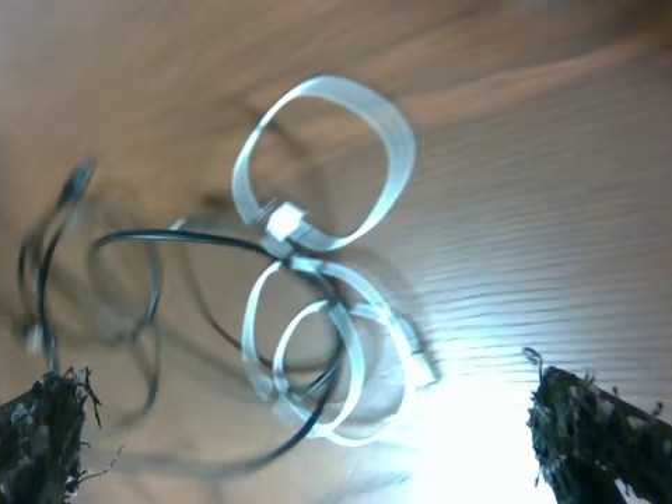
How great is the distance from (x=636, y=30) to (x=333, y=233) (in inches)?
6.38

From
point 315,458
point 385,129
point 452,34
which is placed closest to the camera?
point 452,34

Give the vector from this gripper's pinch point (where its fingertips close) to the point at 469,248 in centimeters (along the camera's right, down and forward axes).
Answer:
(7.5, -3.6, 14.1)

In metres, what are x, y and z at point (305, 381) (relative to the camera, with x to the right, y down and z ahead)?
(-0.020, 0.083, 0.291)

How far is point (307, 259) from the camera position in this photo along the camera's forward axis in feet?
0.898

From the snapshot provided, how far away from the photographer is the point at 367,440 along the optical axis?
0.282 metres

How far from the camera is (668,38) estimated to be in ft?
0.623

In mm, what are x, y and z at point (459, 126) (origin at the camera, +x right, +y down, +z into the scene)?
(60, -61, 226)

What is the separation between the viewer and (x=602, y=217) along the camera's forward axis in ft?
0.691

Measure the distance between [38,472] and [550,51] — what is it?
0.767ft

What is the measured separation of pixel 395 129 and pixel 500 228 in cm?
7.2

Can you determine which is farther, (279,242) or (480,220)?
(279,242)

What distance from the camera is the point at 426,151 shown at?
23.5 centimetres

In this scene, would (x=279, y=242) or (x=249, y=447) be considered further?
(x=249, y=447)

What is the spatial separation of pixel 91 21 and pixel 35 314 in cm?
26.3

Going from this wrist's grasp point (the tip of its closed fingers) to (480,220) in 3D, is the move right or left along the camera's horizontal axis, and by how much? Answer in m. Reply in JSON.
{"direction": "right", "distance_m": 0.079}

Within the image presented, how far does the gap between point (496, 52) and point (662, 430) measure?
0.187m

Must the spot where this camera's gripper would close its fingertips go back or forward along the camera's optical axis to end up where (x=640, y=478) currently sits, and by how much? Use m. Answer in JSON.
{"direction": "back", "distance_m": 0.024}

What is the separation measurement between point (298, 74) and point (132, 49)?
131mm

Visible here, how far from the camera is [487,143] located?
22.3 centimetres

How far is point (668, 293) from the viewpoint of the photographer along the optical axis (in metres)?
0.207

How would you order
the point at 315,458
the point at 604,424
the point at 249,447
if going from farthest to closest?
the point at 249,447 → the point at 315,458 → the point at 604,424

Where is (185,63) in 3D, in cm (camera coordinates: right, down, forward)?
(-9.6, -12.0, 28.1)

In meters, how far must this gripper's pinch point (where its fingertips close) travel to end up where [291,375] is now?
0.206

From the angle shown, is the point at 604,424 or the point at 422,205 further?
the point at 422,205

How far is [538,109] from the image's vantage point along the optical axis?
0.212 metres

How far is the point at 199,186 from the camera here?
0.295 m
